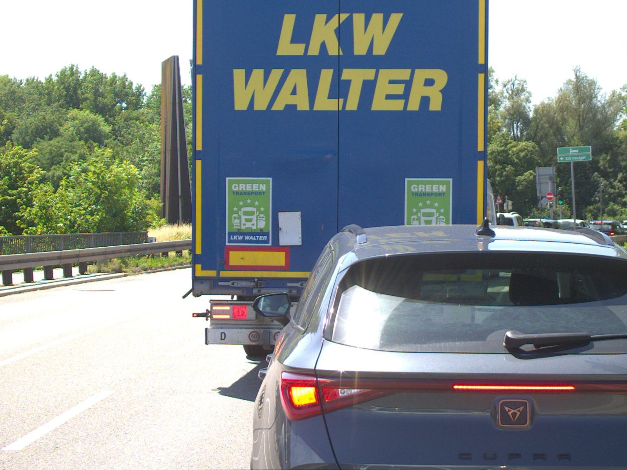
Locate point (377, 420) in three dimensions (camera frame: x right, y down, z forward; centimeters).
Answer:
(20, 58, 419)

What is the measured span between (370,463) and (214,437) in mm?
5114

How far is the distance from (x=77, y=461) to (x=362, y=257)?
369 centimetres

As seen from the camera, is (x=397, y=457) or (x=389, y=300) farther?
(x=389, y=300)

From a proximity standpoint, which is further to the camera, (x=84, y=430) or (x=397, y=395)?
(x=84, y=430)

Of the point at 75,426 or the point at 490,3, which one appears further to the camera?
the point at 490,3

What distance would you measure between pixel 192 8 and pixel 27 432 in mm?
4177

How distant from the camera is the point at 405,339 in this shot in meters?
4.39

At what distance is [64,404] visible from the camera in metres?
10.8

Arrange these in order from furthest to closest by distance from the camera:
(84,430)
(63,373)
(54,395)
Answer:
(63,373)
(54,395)
(84,430)

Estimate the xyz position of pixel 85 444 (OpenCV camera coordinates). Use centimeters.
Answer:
(-151, 138, 888)

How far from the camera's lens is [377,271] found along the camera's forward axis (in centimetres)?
471

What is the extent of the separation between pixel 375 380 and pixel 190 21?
7662mm

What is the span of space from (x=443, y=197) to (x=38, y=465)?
15.2 feet

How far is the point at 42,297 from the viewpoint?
25195mm

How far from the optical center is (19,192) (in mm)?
45111

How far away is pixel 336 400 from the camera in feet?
13.8

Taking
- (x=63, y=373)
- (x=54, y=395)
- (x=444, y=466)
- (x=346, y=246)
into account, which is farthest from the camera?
(x=63, y=373)

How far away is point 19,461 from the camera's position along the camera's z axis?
823 centimetres

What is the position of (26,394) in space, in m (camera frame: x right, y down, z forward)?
(-2.47, 1.36, 11.50)

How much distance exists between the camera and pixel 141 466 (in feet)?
26.5

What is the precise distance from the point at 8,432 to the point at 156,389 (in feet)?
8.13

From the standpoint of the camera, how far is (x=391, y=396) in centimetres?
420
